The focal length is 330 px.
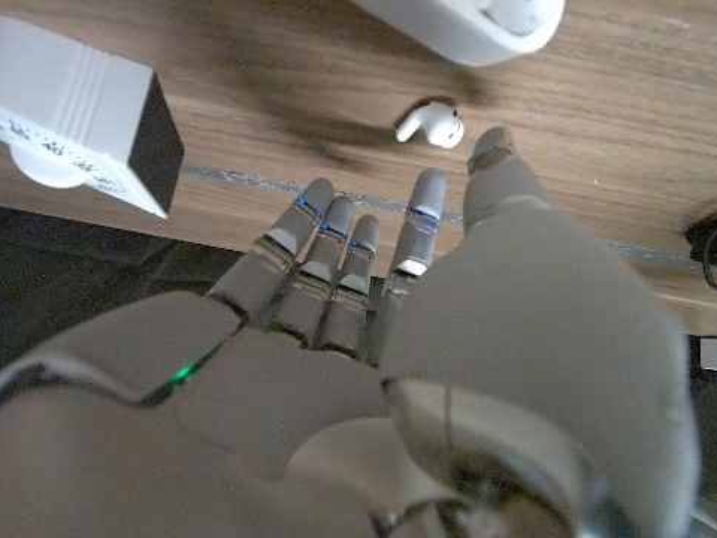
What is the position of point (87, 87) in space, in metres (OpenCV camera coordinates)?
(-0.119, -0.073, 0.149)

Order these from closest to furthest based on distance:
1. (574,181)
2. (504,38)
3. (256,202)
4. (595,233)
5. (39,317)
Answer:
(504,38)
(574,181)
(595,233)
(256,202)
(39,317)

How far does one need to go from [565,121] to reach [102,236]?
61.5 centimetres

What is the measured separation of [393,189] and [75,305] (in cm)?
53.4

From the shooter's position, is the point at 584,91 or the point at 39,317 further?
the point at 39,317

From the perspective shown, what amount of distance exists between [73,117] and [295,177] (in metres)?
0.121

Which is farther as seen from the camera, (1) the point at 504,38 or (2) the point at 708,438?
(2) the point at 708,438

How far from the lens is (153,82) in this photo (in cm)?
16.0

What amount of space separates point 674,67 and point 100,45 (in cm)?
22.3

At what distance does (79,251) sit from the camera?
51.5 cm

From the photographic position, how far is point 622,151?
0.506 ft

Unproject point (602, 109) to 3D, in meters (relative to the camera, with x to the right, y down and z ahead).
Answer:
(0.098, -0.059, 0.134)

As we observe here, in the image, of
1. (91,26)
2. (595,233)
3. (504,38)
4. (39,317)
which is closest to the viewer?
(504,38)

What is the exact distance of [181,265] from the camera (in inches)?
20.30

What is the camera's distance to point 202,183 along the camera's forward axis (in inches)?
10.99

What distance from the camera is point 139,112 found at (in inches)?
6.09

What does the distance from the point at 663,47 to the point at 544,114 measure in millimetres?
40

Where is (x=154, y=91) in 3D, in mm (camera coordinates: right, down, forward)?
(-98, -78, 163)

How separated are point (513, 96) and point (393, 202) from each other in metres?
0.120

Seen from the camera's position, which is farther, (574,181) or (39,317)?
(39,317)

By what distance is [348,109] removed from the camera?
0.161 meters

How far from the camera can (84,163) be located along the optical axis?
6.40 inches

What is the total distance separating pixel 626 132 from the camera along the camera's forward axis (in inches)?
5.60
